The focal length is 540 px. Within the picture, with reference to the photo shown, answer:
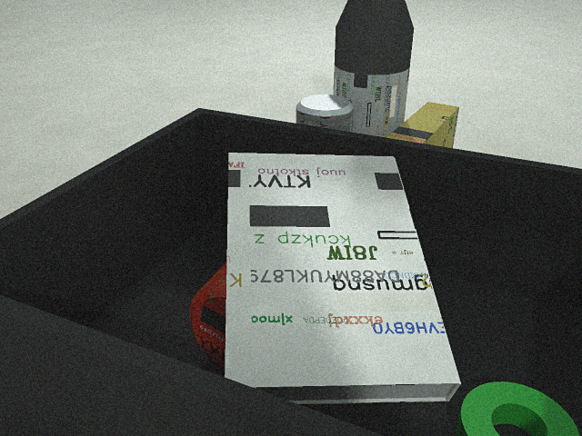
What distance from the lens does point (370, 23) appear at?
0.501 m

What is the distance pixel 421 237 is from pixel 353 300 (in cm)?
18.6

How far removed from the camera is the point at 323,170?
39.3 centimetres

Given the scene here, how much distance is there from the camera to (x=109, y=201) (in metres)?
0.427

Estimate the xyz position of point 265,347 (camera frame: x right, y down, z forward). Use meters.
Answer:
(-0.013, 0.070, 0.292)

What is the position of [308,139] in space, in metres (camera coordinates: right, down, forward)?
(0.016, -0.070, 0.485)

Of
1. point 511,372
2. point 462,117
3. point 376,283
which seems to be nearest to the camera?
point 376,283

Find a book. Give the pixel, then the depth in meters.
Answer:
(330, 283), 0.325 meters

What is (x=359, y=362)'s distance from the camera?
29.1 cm

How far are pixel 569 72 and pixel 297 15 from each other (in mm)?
785

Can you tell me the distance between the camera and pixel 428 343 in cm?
30.3

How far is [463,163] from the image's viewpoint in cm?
43.6

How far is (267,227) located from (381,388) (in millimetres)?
121

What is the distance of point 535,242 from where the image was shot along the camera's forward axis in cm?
44.1

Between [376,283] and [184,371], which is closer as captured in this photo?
[184,371]

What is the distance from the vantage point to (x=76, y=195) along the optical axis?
39.3 cm

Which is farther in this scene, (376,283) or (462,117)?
(462,117)

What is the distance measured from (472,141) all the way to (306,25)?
0.817 metres
